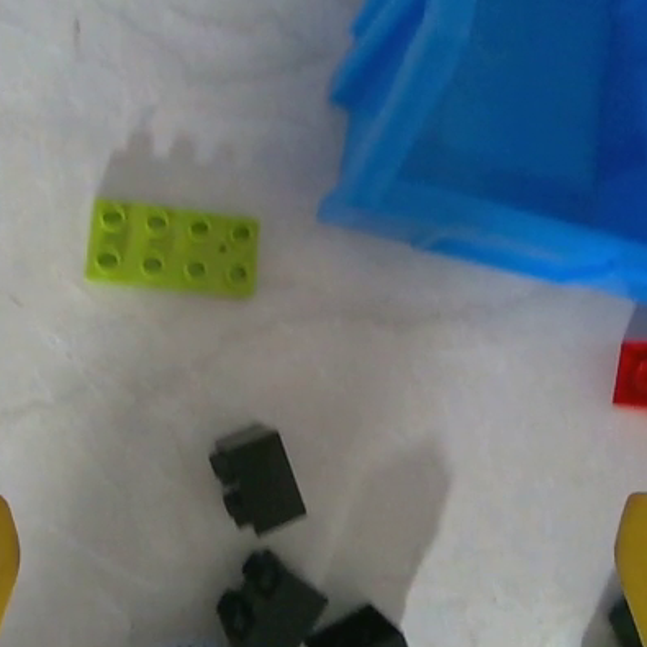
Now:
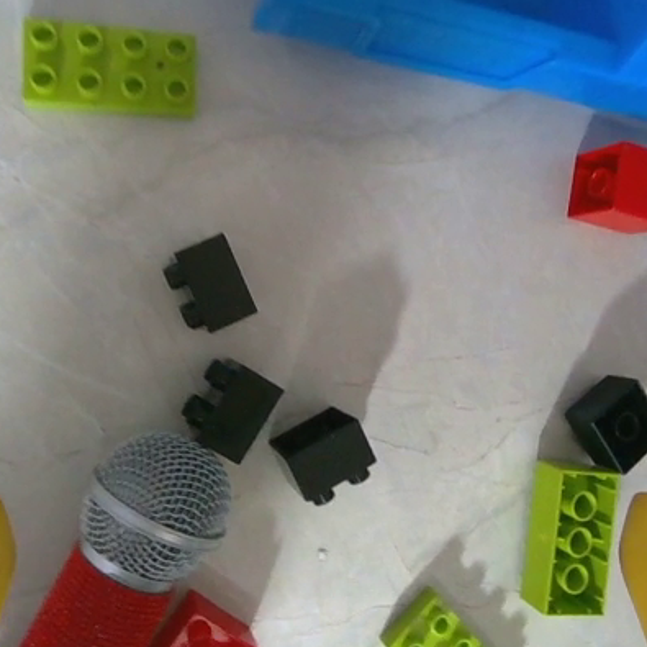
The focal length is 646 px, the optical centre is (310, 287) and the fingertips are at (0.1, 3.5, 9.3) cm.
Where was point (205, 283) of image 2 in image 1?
[256, 483]
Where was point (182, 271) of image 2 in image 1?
[233, 467]
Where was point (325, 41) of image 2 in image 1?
[389, 237]
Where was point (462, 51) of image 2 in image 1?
[524, 253]
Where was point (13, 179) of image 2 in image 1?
[66, 355]
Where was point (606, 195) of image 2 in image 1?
out of view
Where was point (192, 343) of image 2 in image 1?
[231, 531]
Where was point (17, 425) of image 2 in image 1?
[42, 618]
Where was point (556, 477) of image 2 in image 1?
out of view
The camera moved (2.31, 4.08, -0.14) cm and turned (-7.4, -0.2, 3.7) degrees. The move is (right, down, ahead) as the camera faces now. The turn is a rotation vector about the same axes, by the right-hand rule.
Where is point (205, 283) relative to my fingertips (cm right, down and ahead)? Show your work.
Match in image 1: (256, 483)
Lens distortion: small
Without the rotation = (256, 483) rotated by (7.4, 0.2, -3.7) degrees = (270, 398)
Shift in y = 398 - 283 = 115 px
Pixels from centre = 398 - 287 = 111 px
Depth = (focal length * move down - pixels from centre * move ahead) / shift = (646 * 4.08 - 111 * (-0.14)) / 115 = (2635.68 - (-15.54)) / 115 = 2651.22 / 115 = 23.1 cm
Right of the camera = (x - centre x) * depth / focal length = (205 - 310) * 23.1 / 646 = -3.8 cm
Down from the camera = (y - centre y) * depth / focal length = (283 - 287) * 23.1 / 646 = -0.1 cm
From the fingertips = (right, down, depth) - fingertips = (-3.8, -0.1, 23.1) - (0.1, 3.5, 9.3) = (-3.9, -3.6, 13.8) cm
Between the fingers? no
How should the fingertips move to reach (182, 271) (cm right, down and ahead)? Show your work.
Match in image 1: (233, 467)
Lens distortion: small
Without the rotation = (233, 467) rotated by (7.4, 0.2, -3.7) degrees = (246, 384)
Shift in y = 384 - 271 = 113 px
Pixels from centre = 384 - 287 = 97 px
Depth = (focal length * move down - pixels from centre * move ahead) / shift = (646 * 4.08 - 97 * (-0.14)) / 113 = (2635.68 - (-13.58)) / 113 = 2649.26 / 113 = 23.4 cm
Right of the camera = (x - centre x) * depth / focal length = (182 - 310) * 23.4 / 646 = -4.6 cm
Down from the camera = (y - centre y) * depth / focal length = (271 - 287) * 23.4 / 646 = -0.6 cm
From the fingertips = (right, down, depth) - fingertips = (-4.6, -0.6, 23.4) - (0.1, 3.5, 9.3) = (-4.7, -4.1, 14.1) cm
Between the fingers? no
